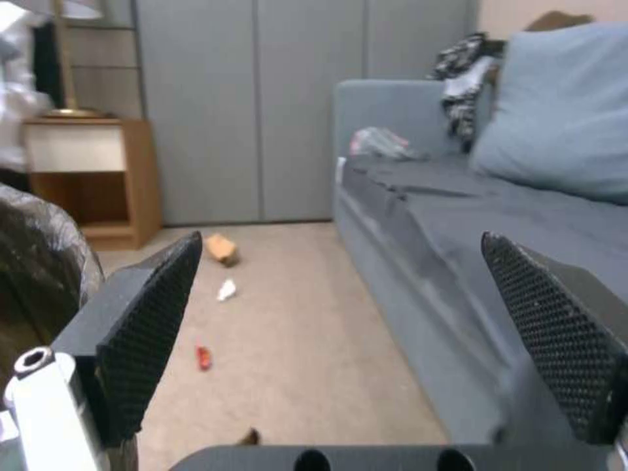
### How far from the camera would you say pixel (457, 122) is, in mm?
1508 millimeters

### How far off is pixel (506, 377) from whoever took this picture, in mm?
423 millimeters

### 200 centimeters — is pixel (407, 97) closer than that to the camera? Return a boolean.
true

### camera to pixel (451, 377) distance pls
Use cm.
56.4 centimeters

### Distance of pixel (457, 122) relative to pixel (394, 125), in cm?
29.2 centimeters

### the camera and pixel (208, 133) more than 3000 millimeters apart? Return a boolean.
false

